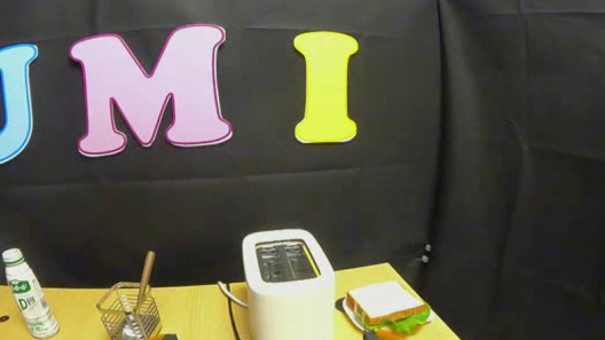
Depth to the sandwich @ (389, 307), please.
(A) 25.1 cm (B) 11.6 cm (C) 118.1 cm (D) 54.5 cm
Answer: (D)
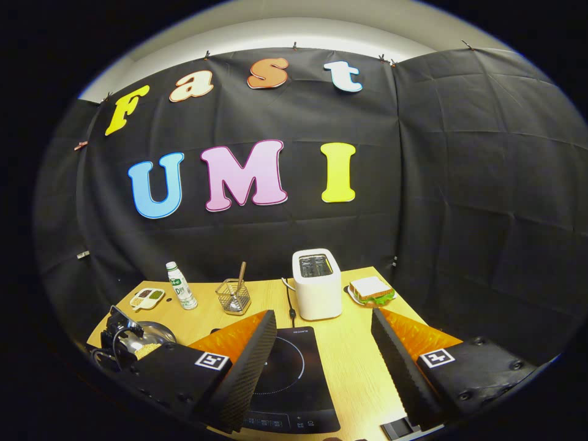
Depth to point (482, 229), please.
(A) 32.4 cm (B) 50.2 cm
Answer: (B)
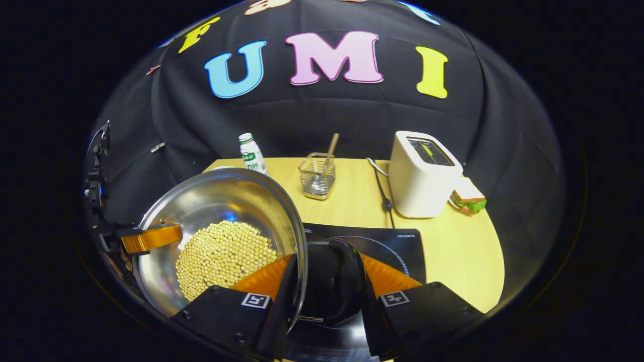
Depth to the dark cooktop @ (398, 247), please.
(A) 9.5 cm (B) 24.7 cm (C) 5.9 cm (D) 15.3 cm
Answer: (B)
